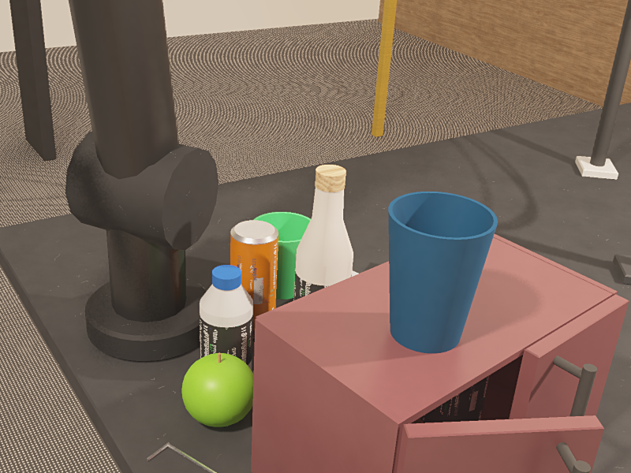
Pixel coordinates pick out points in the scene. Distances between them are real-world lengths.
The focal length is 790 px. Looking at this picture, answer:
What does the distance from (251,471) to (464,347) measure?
24.1cm

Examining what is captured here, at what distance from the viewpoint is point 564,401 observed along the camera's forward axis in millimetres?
707

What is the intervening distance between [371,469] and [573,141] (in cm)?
116.9

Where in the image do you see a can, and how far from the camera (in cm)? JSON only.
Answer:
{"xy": [256, 262], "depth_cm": 86.3}

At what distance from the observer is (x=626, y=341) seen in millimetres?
960

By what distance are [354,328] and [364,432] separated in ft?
0.321

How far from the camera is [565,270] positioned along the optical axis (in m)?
0.760

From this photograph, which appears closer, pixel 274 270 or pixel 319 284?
pixel 319 284

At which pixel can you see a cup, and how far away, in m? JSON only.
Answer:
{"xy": [434, 266], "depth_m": 0.579}

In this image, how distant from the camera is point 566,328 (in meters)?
0.670

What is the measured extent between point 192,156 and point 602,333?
16.91 inches

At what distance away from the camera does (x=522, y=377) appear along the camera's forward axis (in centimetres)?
65.0

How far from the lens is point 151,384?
835mm

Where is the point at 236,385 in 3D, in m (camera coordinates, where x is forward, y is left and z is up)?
(0.752, 0.076, -0.142)

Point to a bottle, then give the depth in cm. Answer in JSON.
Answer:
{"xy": [226, 316], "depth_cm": 80.4}

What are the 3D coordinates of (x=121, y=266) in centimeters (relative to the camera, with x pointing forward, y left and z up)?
(84.9, 20.9, -3.2)

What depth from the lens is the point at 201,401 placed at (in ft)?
2.451

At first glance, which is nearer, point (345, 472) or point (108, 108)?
point (345, 472)

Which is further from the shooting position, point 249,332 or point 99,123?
point 249,332

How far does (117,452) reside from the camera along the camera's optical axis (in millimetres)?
756
